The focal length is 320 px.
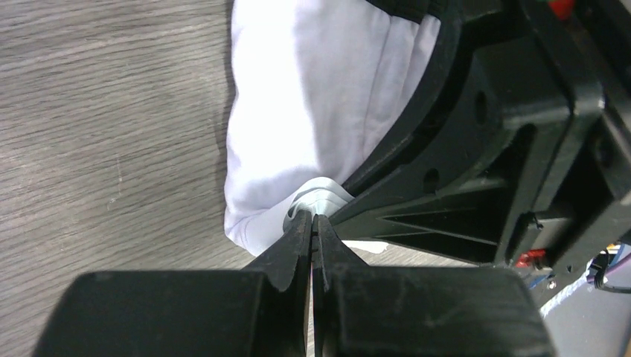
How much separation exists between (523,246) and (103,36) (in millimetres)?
168

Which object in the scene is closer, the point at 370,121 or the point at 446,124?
the point at 446,124

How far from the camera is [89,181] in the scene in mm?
126

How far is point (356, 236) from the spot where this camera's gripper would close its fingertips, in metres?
0.027

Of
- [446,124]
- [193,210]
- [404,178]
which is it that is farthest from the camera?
[193,210]

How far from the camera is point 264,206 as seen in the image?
15.4cm

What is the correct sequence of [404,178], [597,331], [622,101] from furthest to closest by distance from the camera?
1. [597,331]
2. [404,178]
3. [622,101]

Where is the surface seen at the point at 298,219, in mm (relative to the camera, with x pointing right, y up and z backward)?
(-7, -16, -132)

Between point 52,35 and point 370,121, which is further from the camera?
point 370,121

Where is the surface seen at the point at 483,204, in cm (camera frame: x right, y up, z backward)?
(6.4, -0.9, -12.2)

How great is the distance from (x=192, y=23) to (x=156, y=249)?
0.323ft

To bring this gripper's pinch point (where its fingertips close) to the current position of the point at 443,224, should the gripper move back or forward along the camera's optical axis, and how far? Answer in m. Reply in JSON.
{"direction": "back", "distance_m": 0.018}

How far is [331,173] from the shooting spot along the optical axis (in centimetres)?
16.3

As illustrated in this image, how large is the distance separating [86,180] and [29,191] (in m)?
0.018

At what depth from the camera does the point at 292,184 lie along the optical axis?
0.157m

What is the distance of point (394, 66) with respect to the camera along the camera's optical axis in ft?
0.501

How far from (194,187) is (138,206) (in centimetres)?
2.4

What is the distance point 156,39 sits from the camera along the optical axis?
0.402 ft

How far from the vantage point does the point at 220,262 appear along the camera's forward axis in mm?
163

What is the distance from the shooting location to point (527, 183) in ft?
0.270

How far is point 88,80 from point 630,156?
156mm

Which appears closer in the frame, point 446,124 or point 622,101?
point 622,101

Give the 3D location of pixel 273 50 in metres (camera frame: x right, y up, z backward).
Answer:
(-0.018, 0.056, -0.137)

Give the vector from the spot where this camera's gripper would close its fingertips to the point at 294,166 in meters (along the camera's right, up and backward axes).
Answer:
(-0.008, 0.025, -0.005)

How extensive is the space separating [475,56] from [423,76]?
40mm

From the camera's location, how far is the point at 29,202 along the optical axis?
119 millimetres

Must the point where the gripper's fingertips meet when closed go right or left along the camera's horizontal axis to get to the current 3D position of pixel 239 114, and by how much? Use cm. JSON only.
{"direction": "left", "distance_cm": 3.0}
